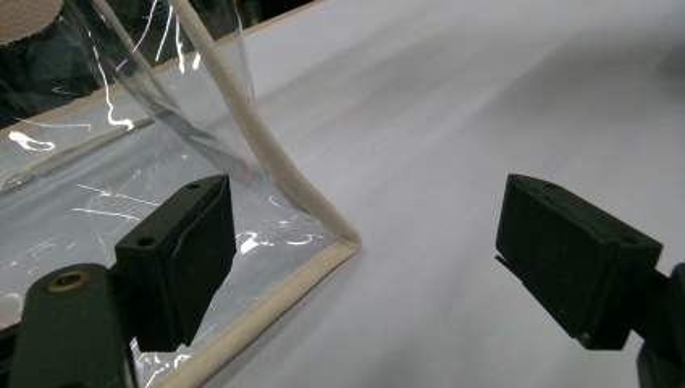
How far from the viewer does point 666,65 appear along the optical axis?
26.6 cm

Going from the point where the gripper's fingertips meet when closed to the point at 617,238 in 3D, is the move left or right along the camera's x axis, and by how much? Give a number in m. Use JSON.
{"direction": "right", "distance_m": 0.043}

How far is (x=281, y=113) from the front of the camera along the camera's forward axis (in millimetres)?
291

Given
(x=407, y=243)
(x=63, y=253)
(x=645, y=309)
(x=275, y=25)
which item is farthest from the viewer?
(x=275, y=25)

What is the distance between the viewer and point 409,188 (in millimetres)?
206

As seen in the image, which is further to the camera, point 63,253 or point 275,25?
point 275,25

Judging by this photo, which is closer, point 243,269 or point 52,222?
point 243,269

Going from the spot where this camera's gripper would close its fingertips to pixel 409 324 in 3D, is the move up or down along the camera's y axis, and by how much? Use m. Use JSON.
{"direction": "down", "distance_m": 0.047}

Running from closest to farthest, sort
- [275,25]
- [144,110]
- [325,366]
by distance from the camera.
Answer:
[325,366], [144,110], [275,25]

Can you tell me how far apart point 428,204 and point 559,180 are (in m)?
0.075

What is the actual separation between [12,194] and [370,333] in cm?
28.7

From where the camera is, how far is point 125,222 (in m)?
0.219

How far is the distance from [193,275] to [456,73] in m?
0.285

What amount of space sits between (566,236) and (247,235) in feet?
0.523

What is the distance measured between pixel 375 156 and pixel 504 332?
0.130m

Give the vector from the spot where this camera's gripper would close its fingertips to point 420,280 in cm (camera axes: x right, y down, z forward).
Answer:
(2.6, 3.2, 4.8)

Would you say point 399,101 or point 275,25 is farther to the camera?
point 275,25

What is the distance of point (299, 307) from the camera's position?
0.524 feet

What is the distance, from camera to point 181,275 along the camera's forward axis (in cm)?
7.4

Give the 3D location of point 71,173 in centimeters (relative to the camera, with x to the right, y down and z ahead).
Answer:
(-21.0, -1.6, 26.9)

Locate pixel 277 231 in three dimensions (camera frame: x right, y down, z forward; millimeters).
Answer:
(-37, 21, 196)

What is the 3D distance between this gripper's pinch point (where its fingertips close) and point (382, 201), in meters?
0.089

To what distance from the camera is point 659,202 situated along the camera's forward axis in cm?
17.4

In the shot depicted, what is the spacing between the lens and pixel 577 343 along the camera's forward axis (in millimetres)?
133

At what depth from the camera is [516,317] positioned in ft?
0.468

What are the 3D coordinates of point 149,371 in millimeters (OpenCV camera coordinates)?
(-81, 74, 146)

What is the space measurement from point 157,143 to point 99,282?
25.1 cm
